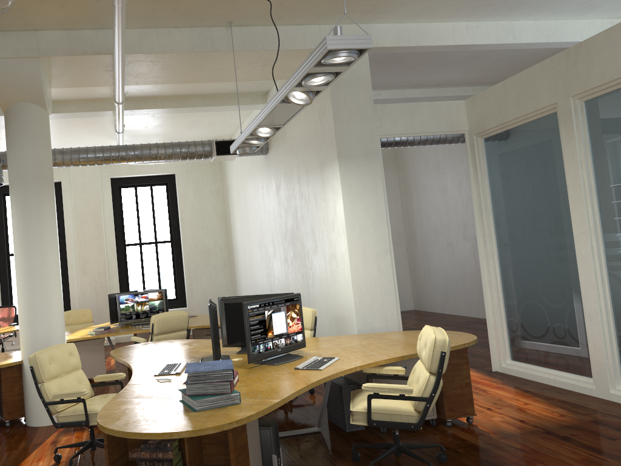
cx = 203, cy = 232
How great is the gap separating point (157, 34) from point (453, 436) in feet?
16.9

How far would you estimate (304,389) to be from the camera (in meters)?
3.68

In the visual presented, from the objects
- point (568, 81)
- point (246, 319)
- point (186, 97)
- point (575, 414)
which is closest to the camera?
point (246, 319)

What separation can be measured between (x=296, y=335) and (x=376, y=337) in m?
1.08

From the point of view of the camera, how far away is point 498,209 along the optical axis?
6499mm

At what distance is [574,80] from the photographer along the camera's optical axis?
17.1ft

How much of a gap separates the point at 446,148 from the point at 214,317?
31.0 ft

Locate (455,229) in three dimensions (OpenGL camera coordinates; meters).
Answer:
(5.59, 0.09, -11.90)

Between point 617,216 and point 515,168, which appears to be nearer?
point 617,216

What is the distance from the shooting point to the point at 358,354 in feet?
15.3

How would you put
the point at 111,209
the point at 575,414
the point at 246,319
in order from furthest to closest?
the point at 111,209 > the point at 575,414 > the point at 246,319

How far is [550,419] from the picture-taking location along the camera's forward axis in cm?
474

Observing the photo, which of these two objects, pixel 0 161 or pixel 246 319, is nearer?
pixel 246 319

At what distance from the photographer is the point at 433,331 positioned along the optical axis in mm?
3845

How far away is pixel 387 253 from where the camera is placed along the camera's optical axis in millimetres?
6519

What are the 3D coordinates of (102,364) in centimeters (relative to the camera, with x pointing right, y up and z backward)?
(-156, -205, -837)

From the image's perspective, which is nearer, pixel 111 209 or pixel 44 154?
pixel 44 154

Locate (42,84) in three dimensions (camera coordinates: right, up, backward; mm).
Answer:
(-1844, 1699, -6162)

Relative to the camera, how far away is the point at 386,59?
8018 mm

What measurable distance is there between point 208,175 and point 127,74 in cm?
662

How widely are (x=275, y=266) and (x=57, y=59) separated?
16.8ft

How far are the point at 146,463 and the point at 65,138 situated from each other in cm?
866

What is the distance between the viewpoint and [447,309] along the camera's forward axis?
12458 mm
